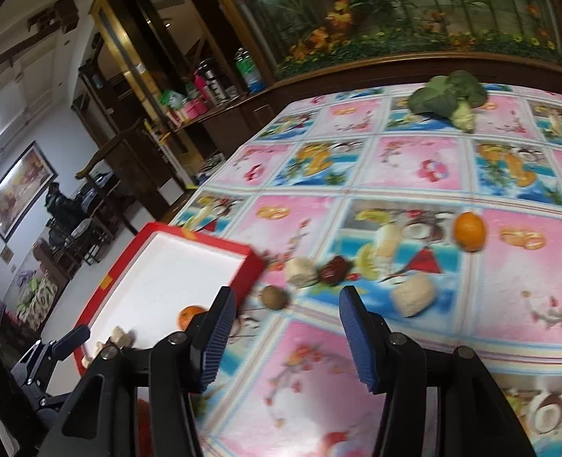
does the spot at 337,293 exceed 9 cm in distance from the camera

Yes

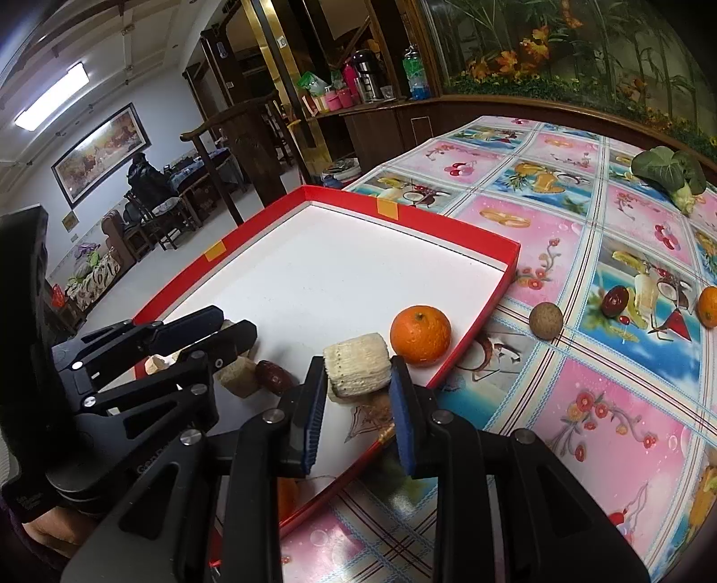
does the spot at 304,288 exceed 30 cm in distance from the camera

No

